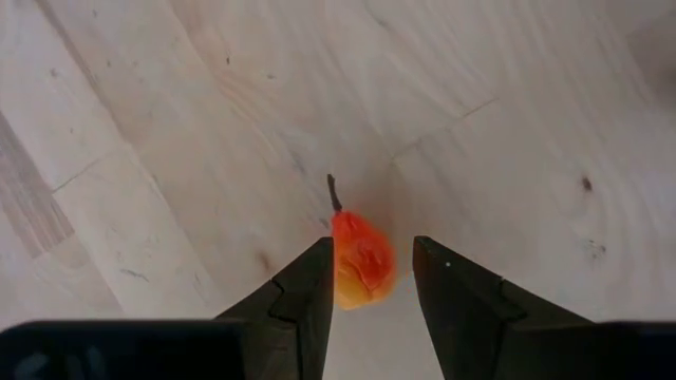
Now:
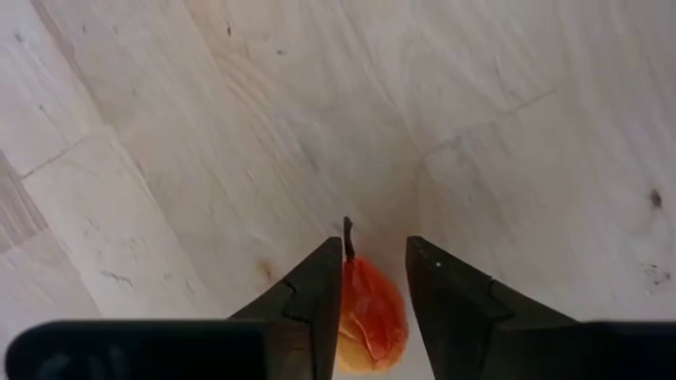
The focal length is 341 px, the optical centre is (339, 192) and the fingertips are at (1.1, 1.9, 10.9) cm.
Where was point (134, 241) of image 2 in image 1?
[150, 241]
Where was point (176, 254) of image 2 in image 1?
[186, 252]
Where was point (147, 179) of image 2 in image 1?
[161, 188]
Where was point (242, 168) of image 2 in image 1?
[241, 175]
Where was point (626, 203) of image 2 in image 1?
[563, 189]
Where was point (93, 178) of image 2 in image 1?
[114, 189]
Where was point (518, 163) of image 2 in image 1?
[471, 160]
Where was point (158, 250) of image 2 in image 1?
[171, 248]
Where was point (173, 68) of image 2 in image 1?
[183, 93]
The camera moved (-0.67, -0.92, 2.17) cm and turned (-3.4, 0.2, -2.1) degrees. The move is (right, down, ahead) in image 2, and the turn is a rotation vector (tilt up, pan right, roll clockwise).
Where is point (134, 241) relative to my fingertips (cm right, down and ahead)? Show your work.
In image 1: (150, 241)
Lens distortion: small
Without the rotation = (150, 241) rotated by (3.4, -0.2, 2.1) degrees = (148, 214)
Disparity in y = 214 - 241 = -27 px
Pixels from centre = 214 - 192 = 22 px
Depth = (focal length · move down - pixels from centre · move ahead) / disparity = (341 · (-0.92) - 22 · 2.17) / (-27) = (-313.72 - 47.74) / (-27) = -361.46 / (-27) = 13.4 cm
Right of the camera = (x - centre x) · depth / focal length = (134 - 339) · 13.4 / 341 = -8.1 cm
Down from the camera = (y - centre y) · depth / focal length = (241 - 192) · 13.4 / 341 = 1.9 cm
Offset = (right, down, depth) - fingertips = (-8.1, 1.9, 13.4) - (1.1, 1.9, 10.9) = (-9.2, 0.0, 2.5) cm
Between the fingers? no
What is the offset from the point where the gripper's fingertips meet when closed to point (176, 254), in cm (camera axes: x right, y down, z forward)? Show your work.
In image 1: (186, 252)
Lens distortion: small
Without the rotation = (186, 252) rotated by (3.4, -0.2, 2.1) degrees = (184, 226)
Disparity in y = 226 - 254 = -28 px
Pixels from centre = 226 - 192 = 34 px
Depth = (focal length · move down - pixels from centre · move ahead) / disparity = (341 · (-0.92) - 34 · 2.17) / (-28) = (-313.72 - 73.78) / (-28) = -387.5 / (-28) = 13.8 cm
Right of the camera = (x - centre x) · depth / focal length = (176 - 339) · 13.8 / 341 = -6.6 cm
Down from the camera = (y - centre y) · depth / focal length = (254 - 192) · 13.8 / 341 = 2.5 cm
Offset = (right, down, depth) - fingertips = (-6.6, 2.5, 13.8) - (1.1, 1.9, 10.9) = (-7.7, 0.6, 2.9) cm
Between the fingers? no
